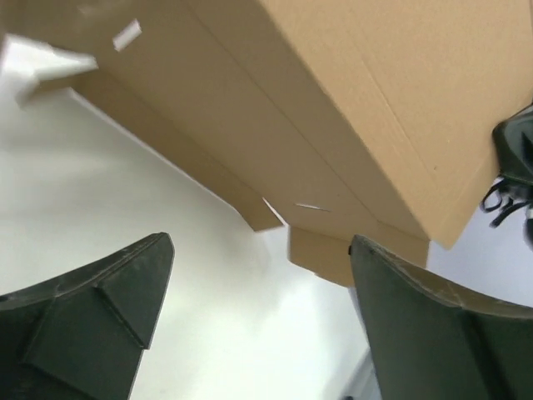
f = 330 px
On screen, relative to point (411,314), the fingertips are higher.
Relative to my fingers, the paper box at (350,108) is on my right.
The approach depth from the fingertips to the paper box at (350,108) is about 0.07 meters.
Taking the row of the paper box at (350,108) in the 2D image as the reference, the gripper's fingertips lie below it.
